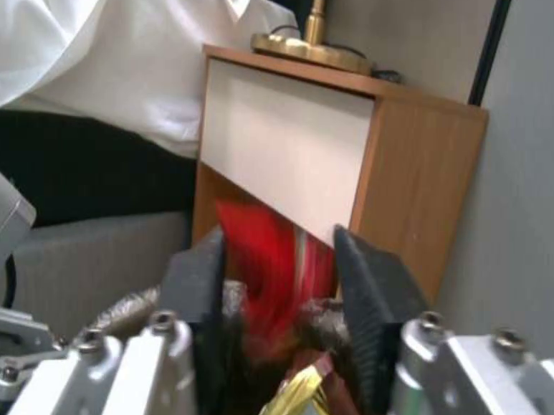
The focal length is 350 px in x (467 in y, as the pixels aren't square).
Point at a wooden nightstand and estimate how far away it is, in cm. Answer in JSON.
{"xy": [330, 146], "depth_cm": 43.0}
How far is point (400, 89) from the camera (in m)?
0.389
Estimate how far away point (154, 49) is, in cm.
61.1
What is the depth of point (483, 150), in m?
0.593
